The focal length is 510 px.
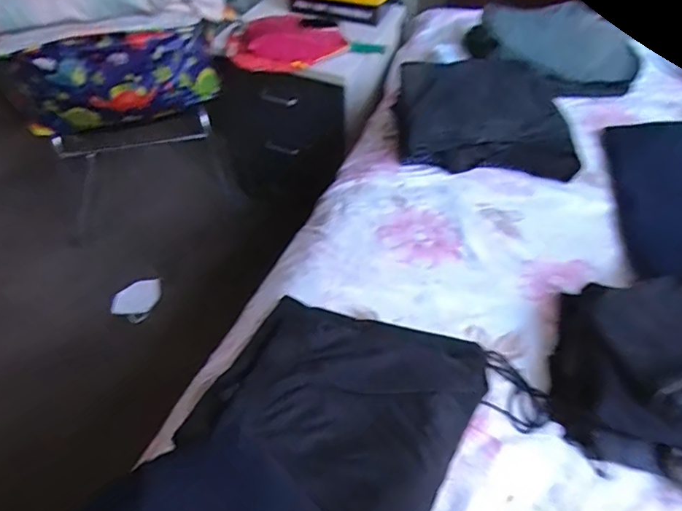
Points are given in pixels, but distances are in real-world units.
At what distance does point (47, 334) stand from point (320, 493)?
4.077ft

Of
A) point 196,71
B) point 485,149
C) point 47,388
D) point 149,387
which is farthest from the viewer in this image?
point 149,387

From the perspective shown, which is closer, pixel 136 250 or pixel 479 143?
pixel 479 143

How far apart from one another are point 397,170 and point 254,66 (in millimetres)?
524

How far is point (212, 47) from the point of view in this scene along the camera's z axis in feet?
4.335

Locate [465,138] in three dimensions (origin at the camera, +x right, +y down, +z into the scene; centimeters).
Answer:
(25.5, -24.0, 103.8)

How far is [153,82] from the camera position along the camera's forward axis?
4.001ft

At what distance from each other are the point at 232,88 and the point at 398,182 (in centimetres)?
60.6

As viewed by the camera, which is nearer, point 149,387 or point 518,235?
point 518,235

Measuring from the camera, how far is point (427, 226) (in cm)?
96.8

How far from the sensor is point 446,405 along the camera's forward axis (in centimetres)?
69.6

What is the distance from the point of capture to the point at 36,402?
1556mm

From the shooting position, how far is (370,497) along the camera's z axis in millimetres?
580

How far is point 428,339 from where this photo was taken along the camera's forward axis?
768 mm

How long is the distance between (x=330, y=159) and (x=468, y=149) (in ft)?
2.045

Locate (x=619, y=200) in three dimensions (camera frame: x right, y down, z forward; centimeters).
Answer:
(56.0, -11.0, 102.1)

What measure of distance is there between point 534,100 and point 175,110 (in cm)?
88.8

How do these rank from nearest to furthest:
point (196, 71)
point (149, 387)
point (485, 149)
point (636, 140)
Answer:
point (485, 149)
point (636, 140)
point (196, 71)
point (149, 387)

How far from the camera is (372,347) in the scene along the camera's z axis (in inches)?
29.09

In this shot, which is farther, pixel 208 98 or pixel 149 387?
pixel 149 387

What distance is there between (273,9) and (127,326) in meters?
1.076

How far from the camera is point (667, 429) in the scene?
0.631 m

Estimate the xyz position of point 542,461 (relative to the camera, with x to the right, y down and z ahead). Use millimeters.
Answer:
(268, 275, 675)
